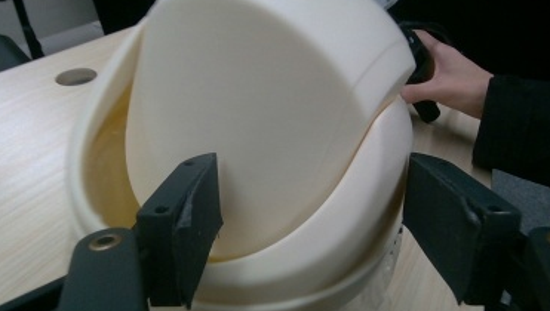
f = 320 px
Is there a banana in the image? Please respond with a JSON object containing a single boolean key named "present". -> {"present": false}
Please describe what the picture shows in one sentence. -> A large, curved, cream-coloured object stands on a light wooden table between two black gripper fingers, while a person's hand holds a black item behind it on the right.
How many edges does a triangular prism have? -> Nine edges
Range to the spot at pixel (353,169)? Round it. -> 10 centimeters, roughly.
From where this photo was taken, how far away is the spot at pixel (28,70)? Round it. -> Roughly 45 centimeters.
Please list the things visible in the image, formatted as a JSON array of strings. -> ["cream-coloured curved plastic object", "black gripper fingers", "human hand", "dark sleeve", "black object held in the hand", "light wooden table", "round hole in the table"]
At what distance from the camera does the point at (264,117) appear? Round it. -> Estimated at 12 centimeters.
